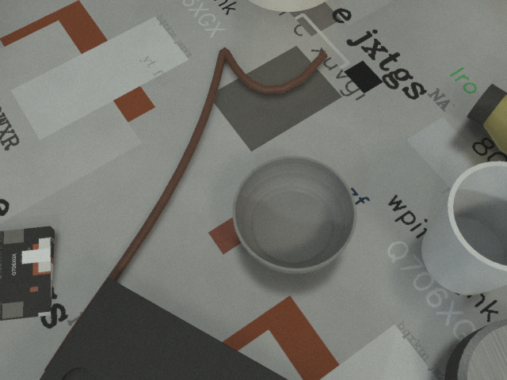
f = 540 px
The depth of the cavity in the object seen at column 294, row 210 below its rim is 2.8cm.
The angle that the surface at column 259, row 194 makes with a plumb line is 37°.
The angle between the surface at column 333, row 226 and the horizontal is 47°.
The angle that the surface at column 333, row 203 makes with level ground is 55°.
